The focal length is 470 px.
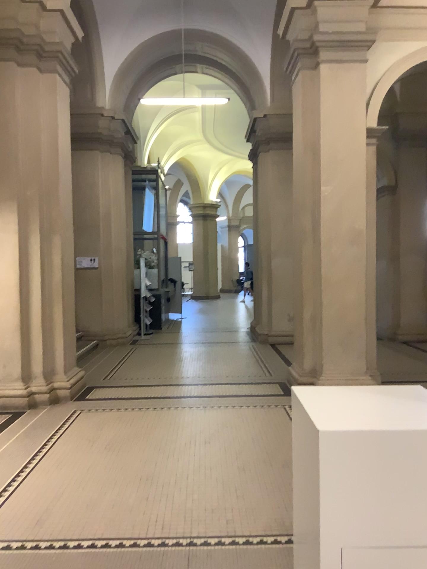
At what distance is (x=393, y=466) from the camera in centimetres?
163

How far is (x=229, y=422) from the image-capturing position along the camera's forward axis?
4695 mm

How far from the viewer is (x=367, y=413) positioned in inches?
72.0

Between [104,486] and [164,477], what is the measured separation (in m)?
0.44

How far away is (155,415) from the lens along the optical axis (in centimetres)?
498

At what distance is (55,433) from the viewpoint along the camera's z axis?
14.7 ft

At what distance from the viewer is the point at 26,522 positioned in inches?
115

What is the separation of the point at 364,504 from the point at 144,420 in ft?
11.5

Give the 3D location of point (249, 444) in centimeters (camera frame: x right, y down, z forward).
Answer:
(32, 145, 412)

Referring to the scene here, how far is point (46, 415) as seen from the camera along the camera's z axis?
5.00 meters

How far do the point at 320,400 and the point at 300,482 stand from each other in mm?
377

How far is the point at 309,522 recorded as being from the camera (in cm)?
194

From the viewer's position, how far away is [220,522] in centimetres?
292

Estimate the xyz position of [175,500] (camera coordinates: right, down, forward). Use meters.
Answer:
(-0.25, 1.51, 3.21)

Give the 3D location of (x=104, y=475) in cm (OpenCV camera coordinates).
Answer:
(-82, 150, 359)
